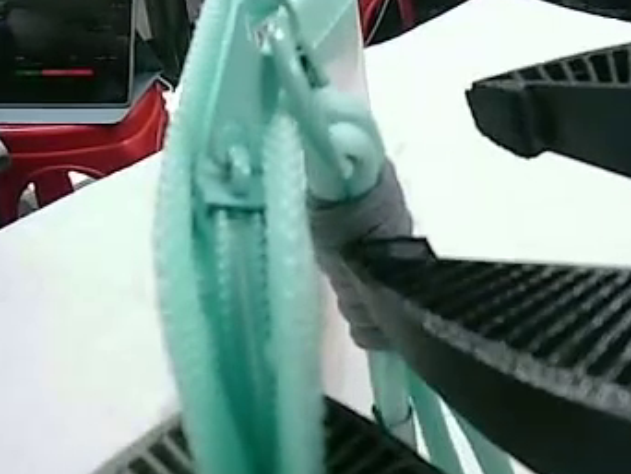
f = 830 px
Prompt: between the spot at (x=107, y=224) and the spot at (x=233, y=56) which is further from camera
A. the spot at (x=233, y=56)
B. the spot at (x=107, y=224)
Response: B

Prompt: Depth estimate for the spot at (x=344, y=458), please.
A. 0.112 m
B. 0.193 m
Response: A

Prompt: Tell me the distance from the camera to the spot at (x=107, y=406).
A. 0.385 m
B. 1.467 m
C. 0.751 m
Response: A

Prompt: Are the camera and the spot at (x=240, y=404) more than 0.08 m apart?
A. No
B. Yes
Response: B

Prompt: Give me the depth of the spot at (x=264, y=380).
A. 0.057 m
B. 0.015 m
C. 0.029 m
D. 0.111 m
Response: D

